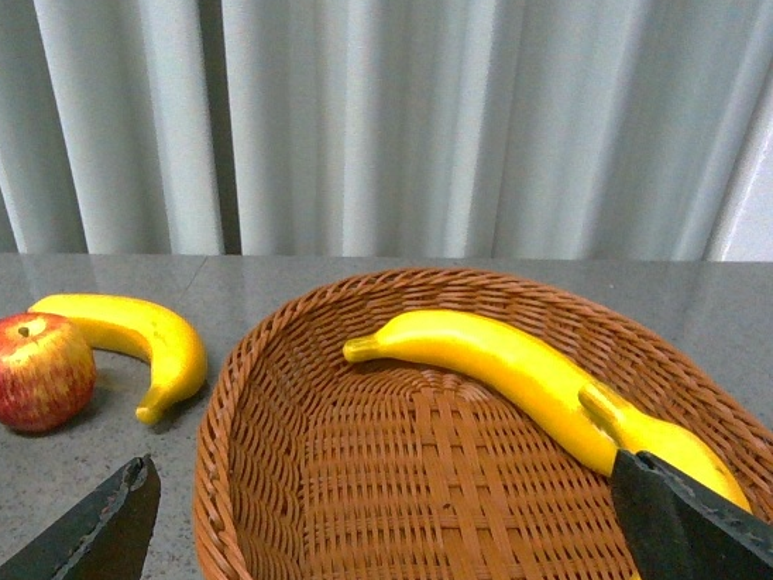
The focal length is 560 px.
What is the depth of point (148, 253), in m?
0.662
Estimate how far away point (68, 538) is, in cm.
7.7
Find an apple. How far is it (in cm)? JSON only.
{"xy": [31, 366], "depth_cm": 32.8}
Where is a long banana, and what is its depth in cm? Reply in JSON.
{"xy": [577, 408], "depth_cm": 30.6}
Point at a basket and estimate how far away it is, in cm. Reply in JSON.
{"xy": [392, 521], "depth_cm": 28.0}
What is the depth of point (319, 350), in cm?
37.7
